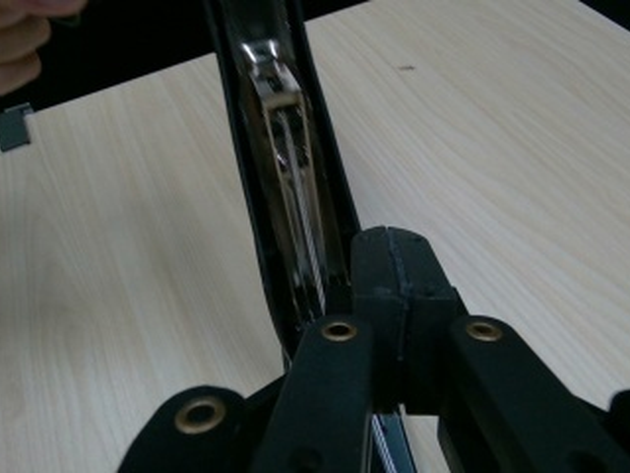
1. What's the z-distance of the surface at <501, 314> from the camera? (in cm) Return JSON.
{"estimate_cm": 24.5}
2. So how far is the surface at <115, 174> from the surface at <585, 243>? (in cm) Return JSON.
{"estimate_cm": 33.2}
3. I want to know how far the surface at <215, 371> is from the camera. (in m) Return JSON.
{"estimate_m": 0.239}
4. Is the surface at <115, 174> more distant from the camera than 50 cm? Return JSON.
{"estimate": false}
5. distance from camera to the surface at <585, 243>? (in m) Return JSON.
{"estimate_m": 0.266}
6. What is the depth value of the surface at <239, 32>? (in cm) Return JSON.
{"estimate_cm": 13.7}
